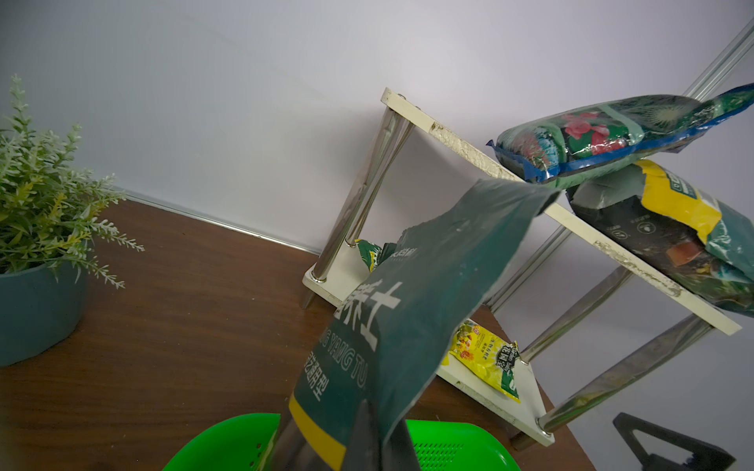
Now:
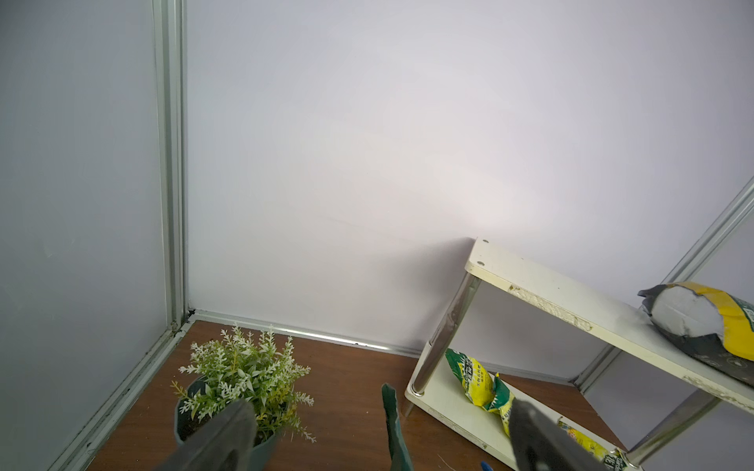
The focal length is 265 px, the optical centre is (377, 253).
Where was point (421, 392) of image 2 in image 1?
[322, 278]
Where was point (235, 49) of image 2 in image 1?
out of view
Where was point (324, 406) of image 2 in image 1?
[191, 285]
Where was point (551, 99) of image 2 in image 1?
out of view
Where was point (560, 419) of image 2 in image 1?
[468, 319]
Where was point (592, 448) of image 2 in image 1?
[492, 340]
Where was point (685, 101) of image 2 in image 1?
out of view
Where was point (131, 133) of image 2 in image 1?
out of view
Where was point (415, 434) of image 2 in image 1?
[311, 325]
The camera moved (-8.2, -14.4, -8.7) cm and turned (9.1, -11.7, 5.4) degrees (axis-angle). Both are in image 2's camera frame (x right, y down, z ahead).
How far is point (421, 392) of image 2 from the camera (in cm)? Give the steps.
In image 1: (322, 278)
Lens distortion: small, but non-square pixels can throw off triangulation
Estimated depth ≈ 52.9 cm
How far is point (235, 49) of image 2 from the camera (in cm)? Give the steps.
In image 1: out of view, so can't triangulate
Estimated depth ≈ 43.3 cm
